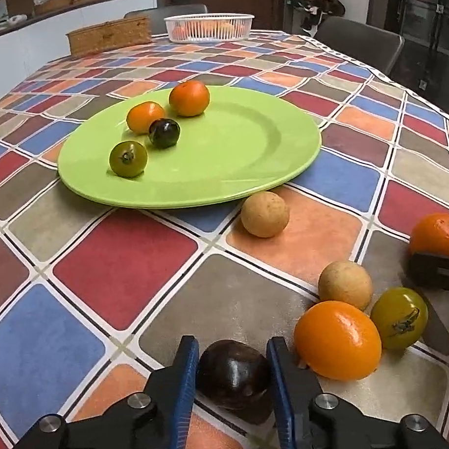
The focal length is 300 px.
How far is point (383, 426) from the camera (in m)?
0.07
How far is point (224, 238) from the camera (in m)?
0.17
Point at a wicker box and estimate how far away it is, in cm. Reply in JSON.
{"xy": [108, 36], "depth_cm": 64.0}
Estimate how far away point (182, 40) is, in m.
0.65
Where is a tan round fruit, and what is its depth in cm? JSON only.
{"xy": [346, 285], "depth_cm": 12.7}
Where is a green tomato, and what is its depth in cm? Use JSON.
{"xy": [128, 159], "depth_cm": 19.0}
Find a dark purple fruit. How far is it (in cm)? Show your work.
Position in the image: (233, 377)
Endpoints: (199, 358), (265, 391)
Size in the image = √((265 - 199)² + (391 - 358)²) = 74 px
True size ≈ 2.8 cm
Depth = focal length × true size / size in the image = 300 × 2.8 / 74 = 11.4 cm
